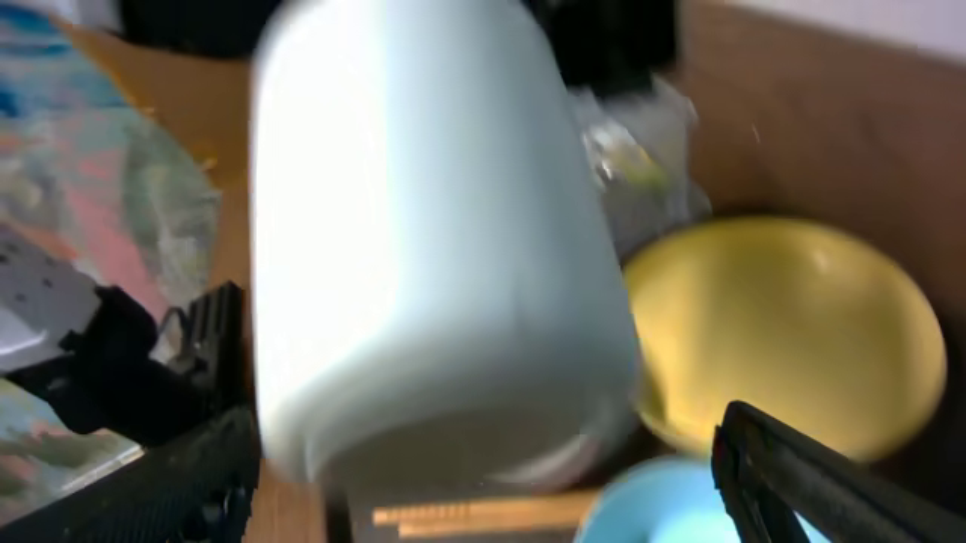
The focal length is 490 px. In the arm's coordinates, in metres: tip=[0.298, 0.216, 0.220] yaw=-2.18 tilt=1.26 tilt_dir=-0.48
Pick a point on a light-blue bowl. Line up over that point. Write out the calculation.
Light-blue bowl: at (658, 506)
Going straight down, the gripper lands at: (477, 449)
Offset right in the picture ≈ 0.023 m
Offset up in the picture ≈ 0.054 m, ignoring height (the point only appears below the landing spot because of the viewpoint)
Picture right, in the arm's axes = (cos(yaw), sin(yaw)) = (cos(-2.18), sin(-2.18)) = (-0.572, -0.820)
Picture up, in the arm's axes = (-sin(yaw), cos(yaw)) = (0.820, -0.572)
Move = offset right * picture right + offset up * picture up = 0.023 * (-0.572, -0.820) + 0.054 * (0.820, -0.572) = (0.031, -0.050) m
New position = tip + move = (0.298, 0.216) + (0.031, -0.050) = (0.329, 0.166) m
Length of the move = sqrt(0.031^2 + (-0.050)^2) = 0.059 m
Lined up before the move (within 0.02 m)? 0.059 >= 0.02, so no
